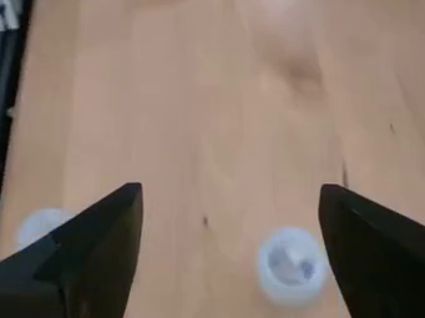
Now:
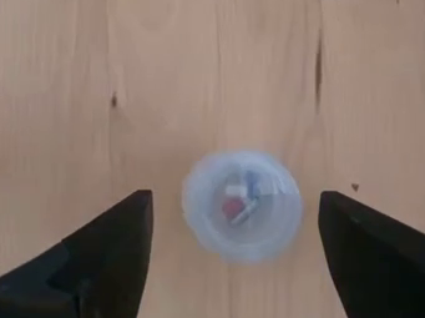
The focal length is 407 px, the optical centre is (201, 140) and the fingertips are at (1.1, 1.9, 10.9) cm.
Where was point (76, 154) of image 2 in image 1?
[181, 259]
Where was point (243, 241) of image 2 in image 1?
[293, 283]
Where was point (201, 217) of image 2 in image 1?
[265, 275]
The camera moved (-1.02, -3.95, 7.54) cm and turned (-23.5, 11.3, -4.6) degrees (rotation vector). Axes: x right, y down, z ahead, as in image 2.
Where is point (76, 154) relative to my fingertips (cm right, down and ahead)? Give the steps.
In image 1: (181, 259)
Lens distortion: small
Without the rotation = (181, 259) rotated by (23.5, -11.3, 4.6) degrees = (97, 84)
Shift in y = 84 - 154 = -70 px
Pixels from centre = 84 - 140 = -56 px
Depth = (focal length * move down - pixels from centre * move ahead) / shift = (407 * (-3.95) - (-56) * 7.54) / (-70) = (-1607.65 - (-422.24)) / (-70) = -1185.41 / (-70) = 16.9 cm
Right of the camera = (x - centre x) * depth / focal length = (76 - 201) * 16.9 / 407 = -5.2 cm
Down from the camera = (y - centre y) * depth / focal length = (154 - 140) * 16.9 / 407 = 0.6 cm
From the fingertips = (right, down, depth) - fingertips = (-5.2, 0.6, 16.9) - (1.1, 1.9, 10.9) = (-6.3, -1.3, 6.0) cm
Is that point where the fingertips would close? no
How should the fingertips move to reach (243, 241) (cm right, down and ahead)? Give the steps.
In image 1: (293, 283)
Lens distortion: small
Without the rotation = (293, 283) rotated by (23.5, -11.3, 4.6) degrees = (203, 112)
Shift in y = 112 - 241 = -129 px
Pixels from centre = 112 - 140 = -28 px
Depth = (focal length * move down - pixels from centre * move ahead) / shift = (407 * (-3.95) - (-28) * 7.54) / (-129) = (-1607.65 - (-211.12)) / (-129) = -1396.53 / (-129) = 10.8 cm
Right of the camera = (x - centre x) * depth / focal length = (243 - 201) * 10.8 / 407 = 1.1 cm
Down from the camera = (y - centre y) * depth / focal length = (241 - 140) * 10.8 / 407 = 2.7 cm
From the fingertips = (right, down, depth) - fingertips = (1.1, 2.7, 10.8) - (1.1, 1.9, 10.9) = (0.0, 0.8, -0.1) cm
Is that point where the fingertips would close? yes
